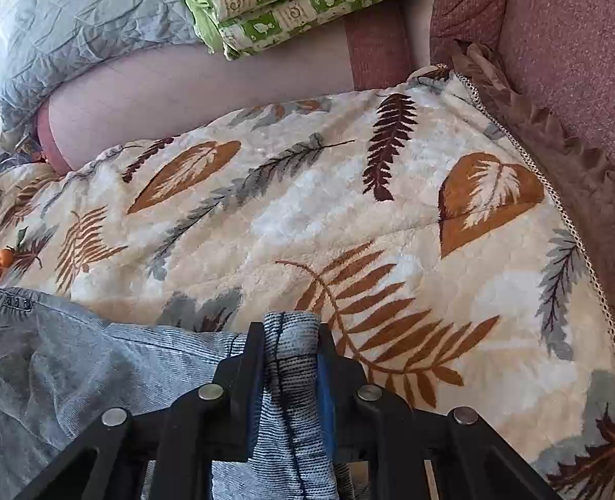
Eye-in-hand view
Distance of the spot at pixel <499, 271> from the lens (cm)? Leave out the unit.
23.0

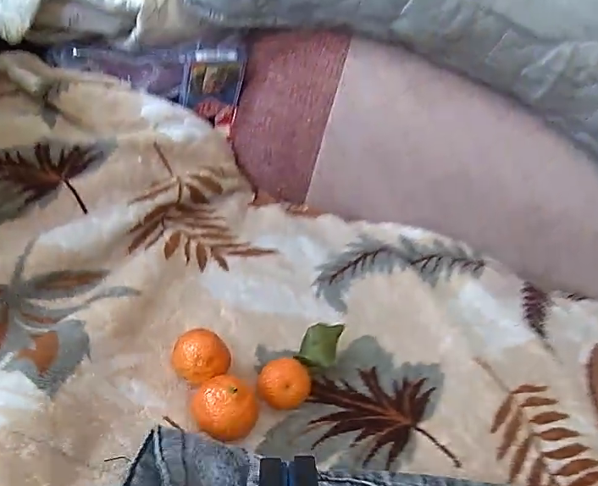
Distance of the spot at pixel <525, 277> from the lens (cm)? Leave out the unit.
58.1

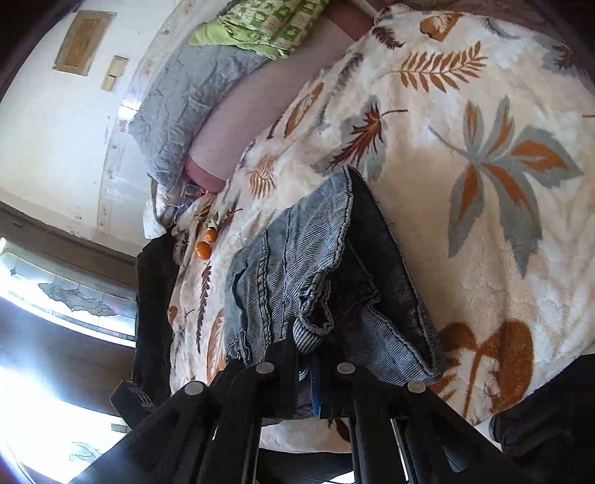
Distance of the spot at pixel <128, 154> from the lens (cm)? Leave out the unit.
77.7

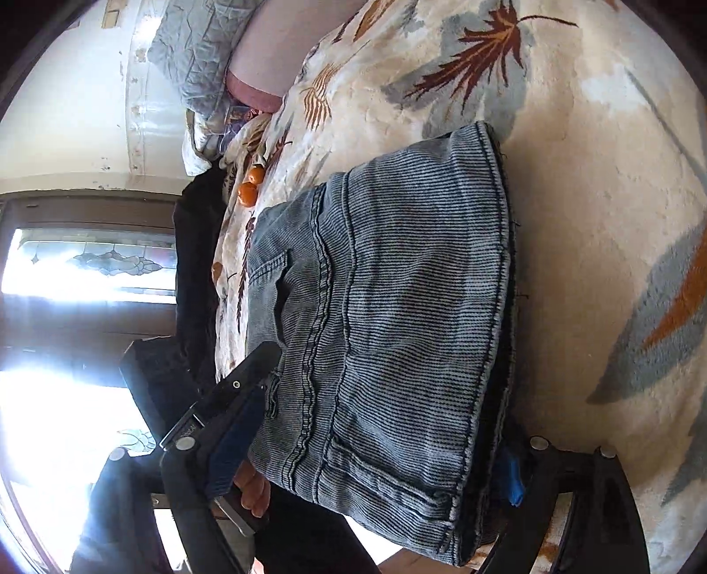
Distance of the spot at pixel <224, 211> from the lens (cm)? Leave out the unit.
71.7

